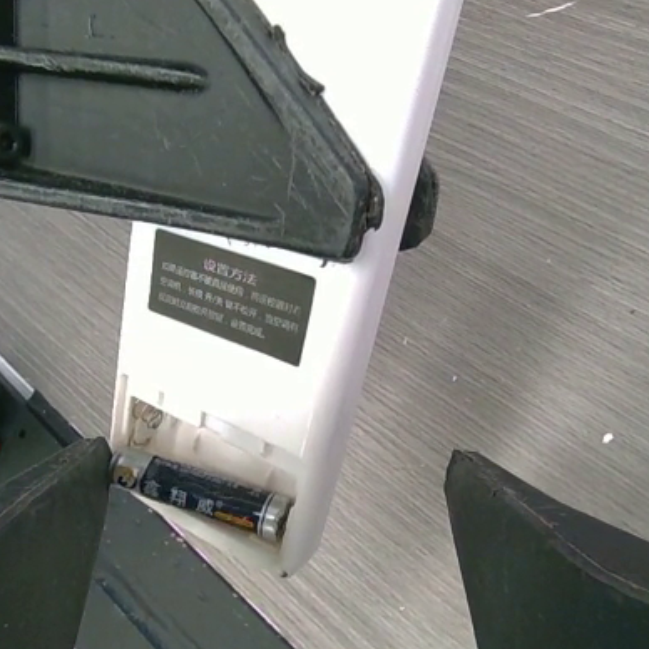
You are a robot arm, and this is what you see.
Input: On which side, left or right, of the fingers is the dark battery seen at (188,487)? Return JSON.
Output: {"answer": "left"}
